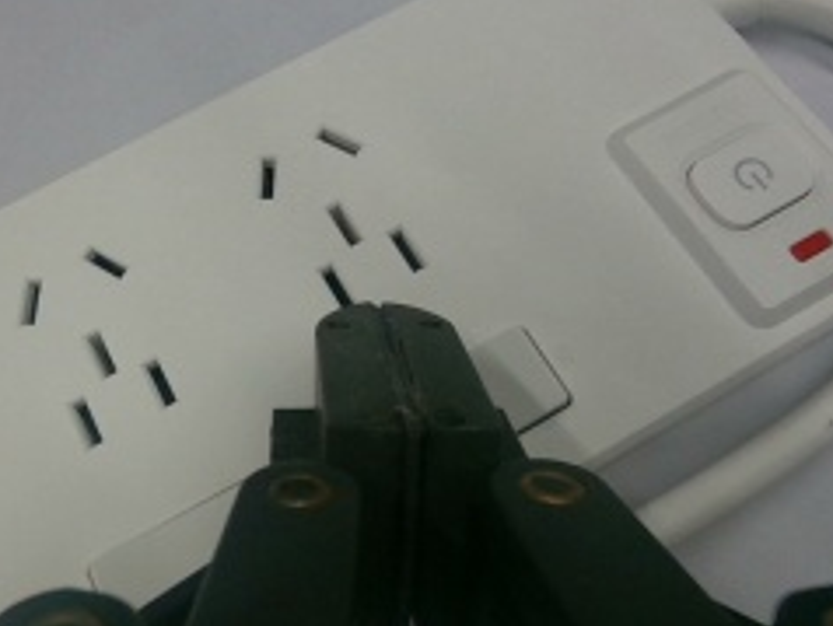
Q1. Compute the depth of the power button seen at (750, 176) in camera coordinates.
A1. In this image, the depth of the power button seen at (750, 176) is roughly 11.7 centimetres.

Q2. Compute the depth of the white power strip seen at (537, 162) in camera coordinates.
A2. In this image, the depth of the white power strip seen at (537, 162) is roughly 12.5 centimetres.

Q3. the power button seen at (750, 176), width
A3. The physical width of the power button seen at (750, 176) comes out to 1.3 centimetres.

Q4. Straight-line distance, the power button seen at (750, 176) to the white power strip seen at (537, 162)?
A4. Between the power button seen at (750, 176) and the white power strip seen at (537, 162), the distance is 3.2 centimetres.

